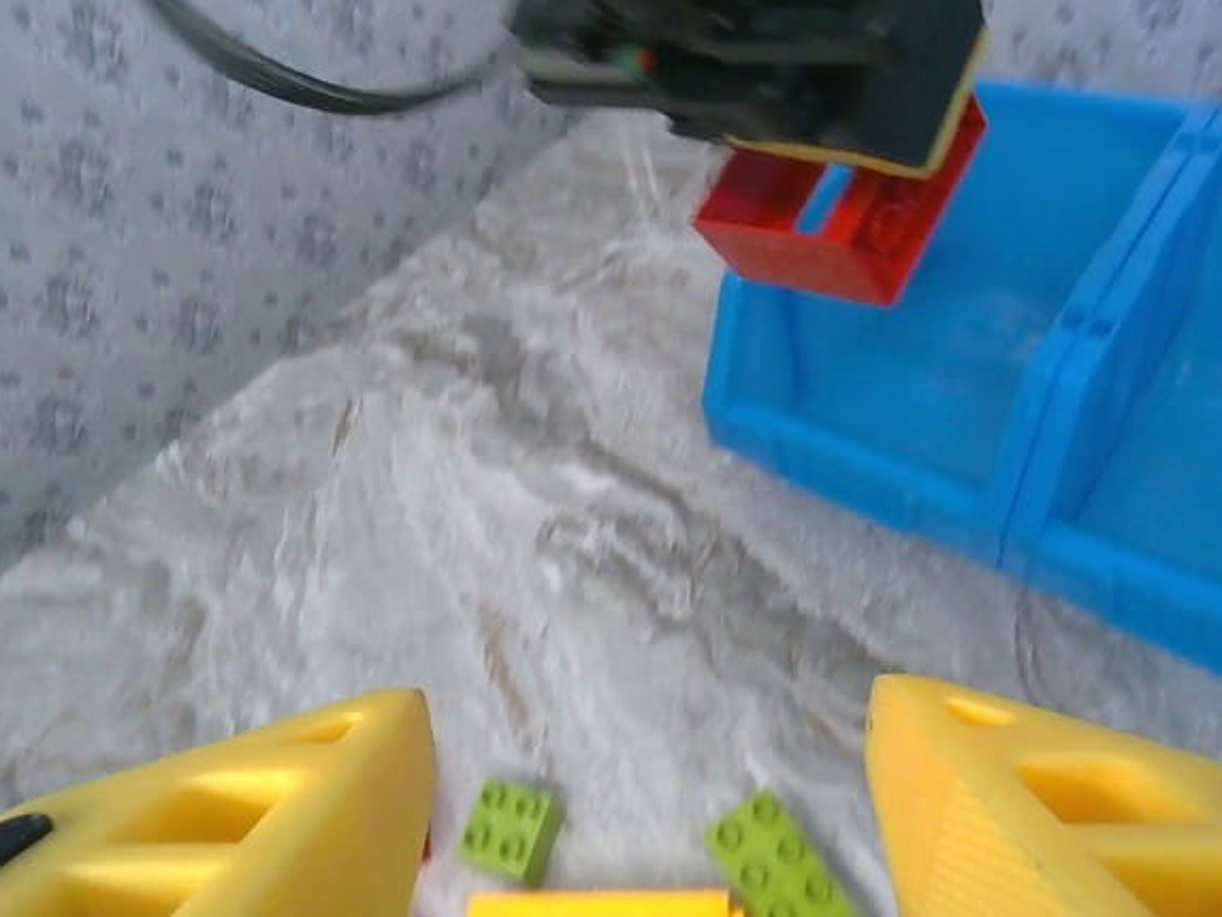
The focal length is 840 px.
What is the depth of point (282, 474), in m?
0.54
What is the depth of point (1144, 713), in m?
0.32
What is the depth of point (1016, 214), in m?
0.48
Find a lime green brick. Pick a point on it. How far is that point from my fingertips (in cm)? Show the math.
Where the fingertips would meet: pixel (647, 721), depth ≈ 9.3 cm
Lime green brick: pixel (515, 819), depth ≈ 33.2 cm
Forward = object depth − fingertip depth = 33.2 − 9.3 = 23.9 cm
Right of the fingertips ≈ -5.1 cm
Down from the fingertips ≈ 13.0 cm
Total distance = √(forward² + right² + down²) = √(23.9² + (-5.1)² + 13.0²) = 27.7 cm
